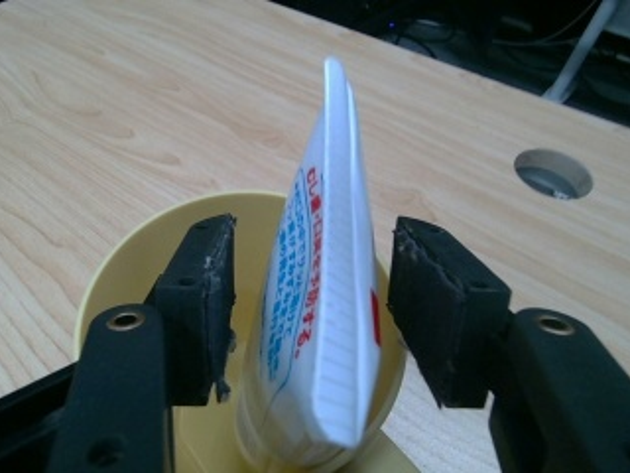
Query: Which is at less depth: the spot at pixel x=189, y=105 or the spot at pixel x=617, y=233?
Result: The spot at pixel x=617, y=233 is closest.
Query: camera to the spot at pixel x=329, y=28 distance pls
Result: Around 418 millimetres.
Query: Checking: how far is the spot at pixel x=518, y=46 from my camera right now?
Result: I'd say 1636 millimetres.
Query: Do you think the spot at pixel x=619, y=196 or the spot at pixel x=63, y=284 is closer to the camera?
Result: That's the spot at pixel x=63, y=284.
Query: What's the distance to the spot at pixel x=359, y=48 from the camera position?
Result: Estimated at 395 millimetres.
